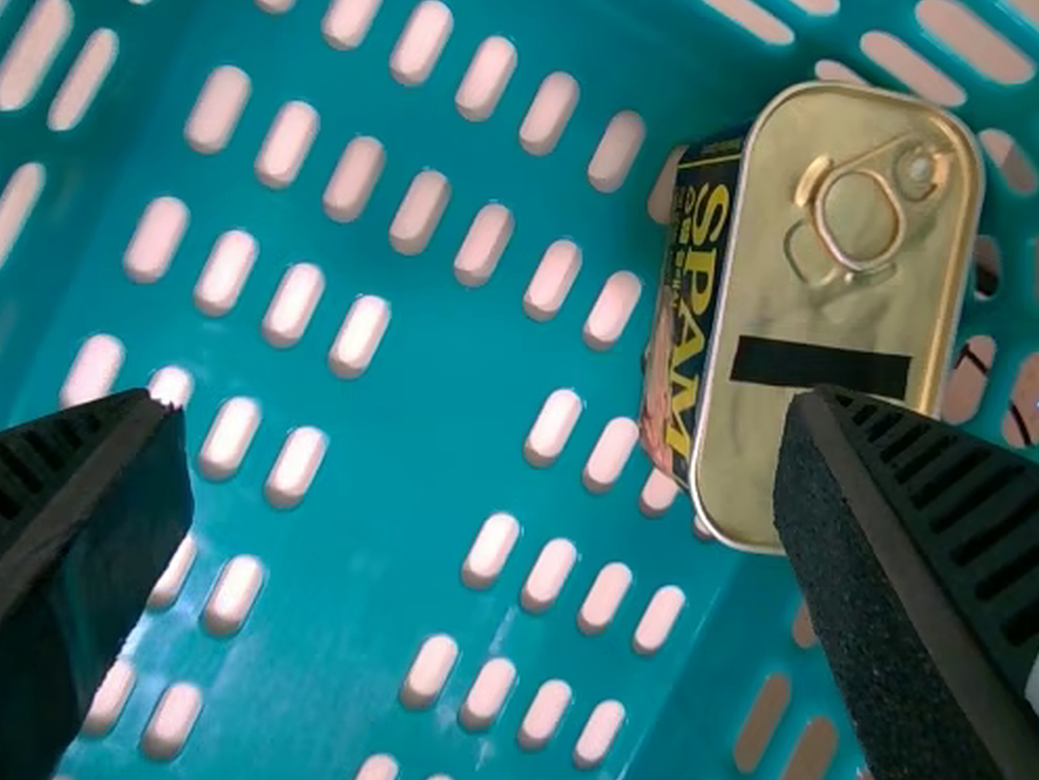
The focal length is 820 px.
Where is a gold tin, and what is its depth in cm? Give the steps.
Pixel: (843, 277)
Endpoints: (757, 551), (850, 84)
Size in the image = √((850 - 757)² + (551 - 84)²) = 476 px
Real size ≈ 10.2 cm
Depth = focal length × real size / size in the image = 820 × 10.2 / 476 = 17.6 cm
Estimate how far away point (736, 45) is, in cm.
19.7
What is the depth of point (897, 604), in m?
0.078
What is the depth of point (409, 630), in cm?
21.8
